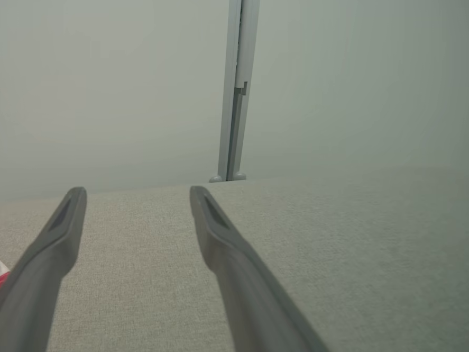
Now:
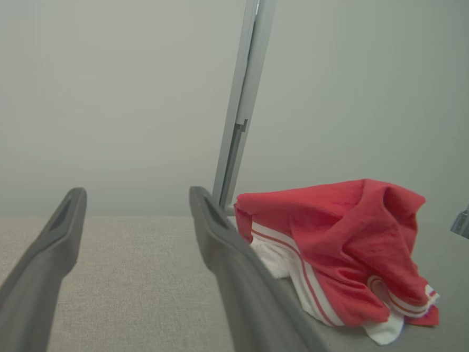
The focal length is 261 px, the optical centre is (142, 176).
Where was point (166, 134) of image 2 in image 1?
[164, 107]
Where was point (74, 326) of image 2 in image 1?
[70, 289]
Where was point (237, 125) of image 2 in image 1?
[237, 89]
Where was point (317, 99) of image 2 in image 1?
[320, 50]
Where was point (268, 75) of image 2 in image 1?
[265, 31]
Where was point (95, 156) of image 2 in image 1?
[96, 137]
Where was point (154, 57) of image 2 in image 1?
[141, 28]
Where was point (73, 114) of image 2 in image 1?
[68, 97]
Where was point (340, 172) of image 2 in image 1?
[353, 126]
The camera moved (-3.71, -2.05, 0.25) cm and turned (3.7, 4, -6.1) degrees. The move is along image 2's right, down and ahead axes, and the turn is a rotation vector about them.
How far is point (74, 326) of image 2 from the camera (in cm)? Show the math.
In image 1: (70, 289)
Lens distortion: small
Corrected for the turn = (70, 289) rotated by (-3.7, -4, 6.1) degrees = (34, 303)
Shift in x = 34 - 74 = -40 px
Pixels from centre = 34 - 142 = -108 px
Depth = (focal length · move right - pixels from centre · move ahead) / shift = (261 · (-3.71) - (-108) · 0.25) / (-40) = (-968.31 - (-27)) / (-40) = -941.31 / (-40) = 23.5 cm
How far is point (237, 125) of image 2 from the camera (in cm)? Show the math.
In image 1: (237, 89)
Lens distortion: small
Corrected for the turn = (237, 89) rotated by (-3.7, -4, 6.1) degrees = (223, 118)
Shift in x = 223 - 237 = -14 px
Pixels from centre = 223 - 142 = 81 px
Depth = (focal length · move right - pixels from centre · move ahead) / shift = (261 · (-3.71) - 81 · 0.25) / (-14) = (-968.31 - 20.25) / (-14) = -988.56 / (-14) = 70.6 cm
